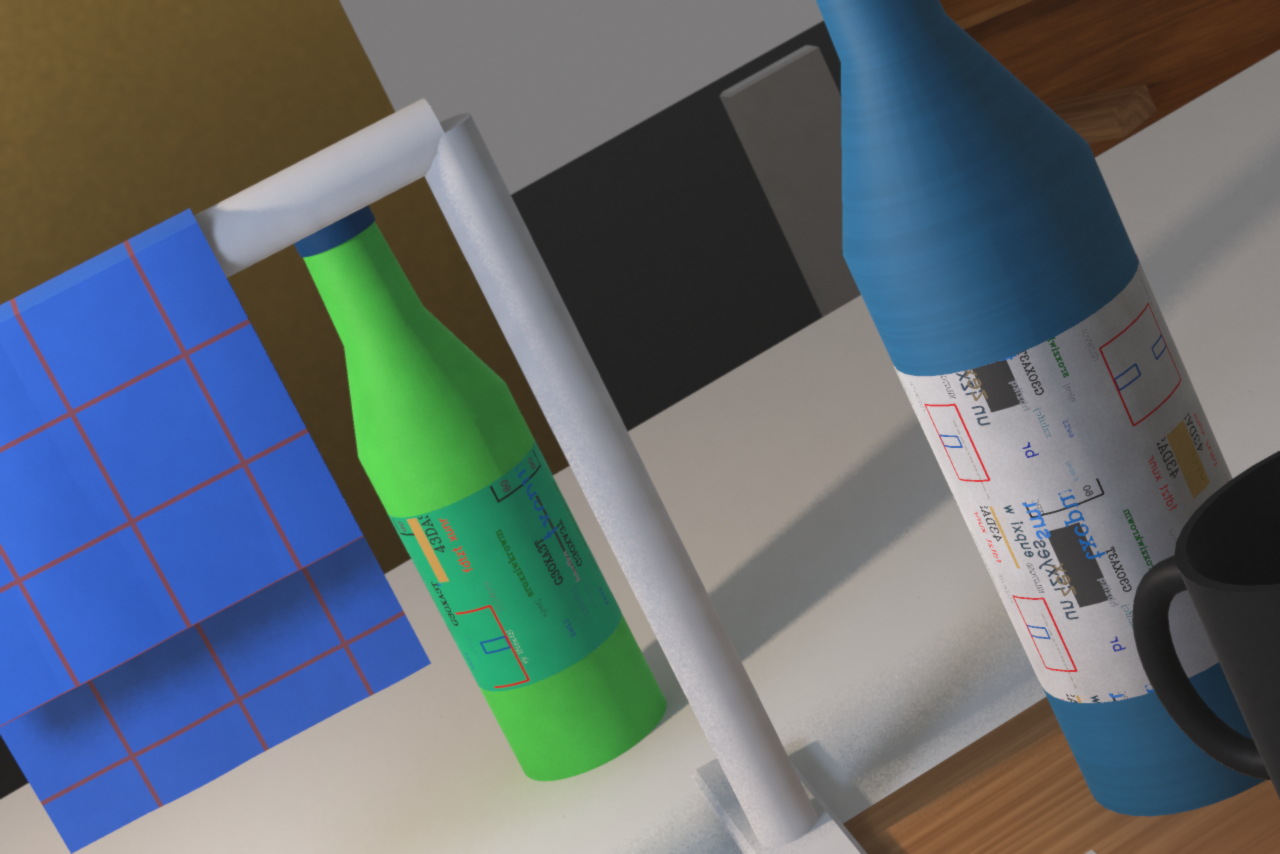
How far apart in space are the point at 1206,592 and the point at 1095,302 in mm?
109

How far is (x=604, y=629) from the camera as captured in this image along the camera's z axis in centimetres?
109.0

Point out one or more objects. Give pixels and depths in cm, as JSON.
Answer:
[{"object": "bottle", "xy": [482, 518], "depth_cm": 106.3}]

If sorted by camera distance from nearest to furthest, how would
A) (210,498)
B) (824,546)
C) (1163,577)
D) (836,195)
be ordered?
(1163,577) → (210,498) → (824,546) → (836,195)

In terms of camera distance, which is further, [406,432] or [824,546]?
[824,546]

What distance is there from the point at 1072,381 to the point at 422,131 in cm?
20.1

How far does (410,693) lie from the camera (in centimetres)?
125.3

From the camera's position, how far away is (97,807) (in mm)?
911

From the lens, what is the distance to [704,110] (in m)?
5.304

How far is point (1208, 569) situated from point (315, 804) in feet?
1.651

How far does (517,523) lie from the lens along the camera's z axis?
3.503ft

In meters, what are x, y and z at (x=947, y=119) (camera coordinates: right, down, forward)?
(0.084, -0.084, 0.812)

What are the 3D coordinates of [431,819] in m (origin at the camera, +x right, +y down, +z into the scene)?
(-0.078, 0.148, 1.119)

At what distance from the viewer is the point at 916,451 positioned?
124.4cm

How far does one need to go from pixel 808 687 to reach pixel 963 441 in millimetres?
252

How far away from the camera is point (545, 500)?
1.077 meters

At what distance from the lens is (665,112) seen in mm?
5438

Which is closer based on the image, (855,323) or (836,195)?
(855,323)
